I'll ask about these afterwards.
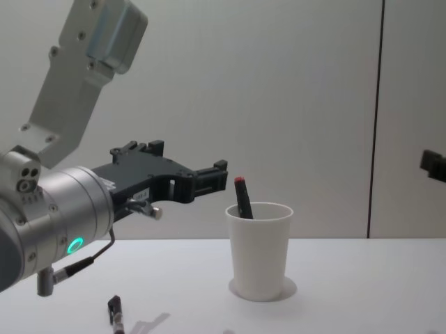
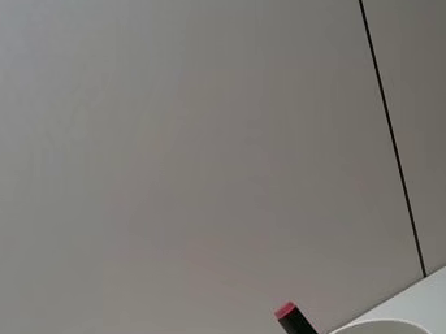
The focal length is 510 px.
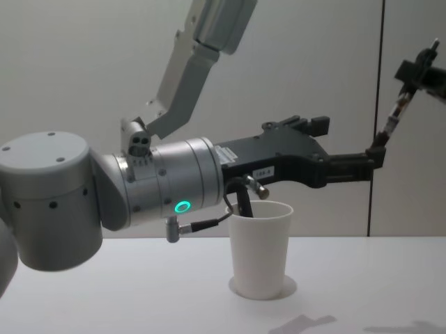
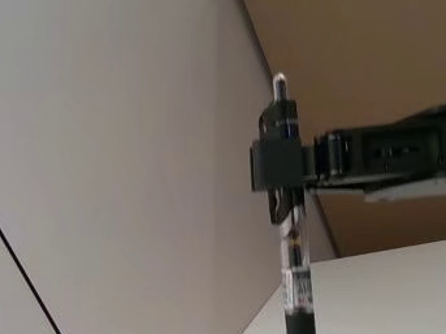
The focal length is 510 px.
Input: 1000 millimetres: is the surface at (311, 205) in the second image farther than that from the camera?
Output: no
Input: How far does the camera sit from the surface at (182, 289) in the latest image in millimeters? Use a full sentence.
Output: Along the camera's viewing axis, the surface at (182, 289) in the latest image is 626 millimetres out.
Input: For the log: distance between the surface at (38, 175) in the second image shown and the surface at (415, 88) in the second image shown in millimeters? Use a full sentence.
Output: The actual distance between the surface at (38, 175) in the second image shown and the surface at (415, 88) in the second image shown is close to 389 millimetres.
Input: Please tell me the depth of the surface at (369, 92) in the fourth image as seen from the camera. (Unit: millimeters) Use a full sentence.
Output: The distance from the camera to the surface at (369, 92) in the fourth image comes out to 809 millimetres.
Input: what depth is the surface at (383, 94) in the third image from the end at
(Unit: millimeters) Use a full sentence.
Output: Along the camera's viewing axis, the surface at (383, 94) in the third image from the end is 537 millimetres out.
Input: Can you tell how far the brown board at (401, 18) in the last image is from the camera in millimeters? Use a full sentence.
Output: The picture puts the brown board at (401, 18) in the last image at a depth of 749 millimetres.
